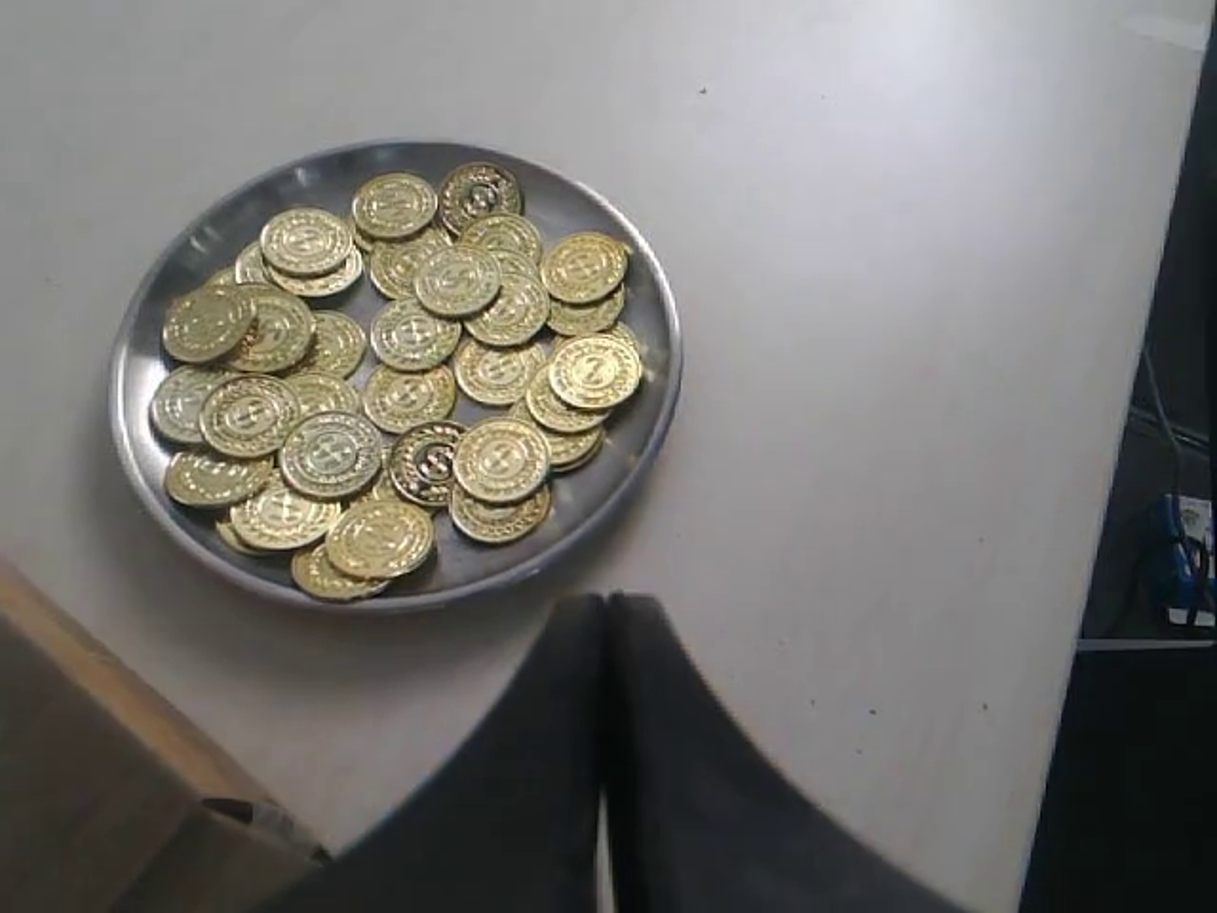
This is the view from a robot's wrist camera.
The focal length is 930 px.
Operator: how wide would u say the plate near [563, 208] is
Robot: 197 mm
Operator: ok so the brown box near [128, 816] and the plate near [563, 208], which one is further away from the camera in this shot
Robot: the plate
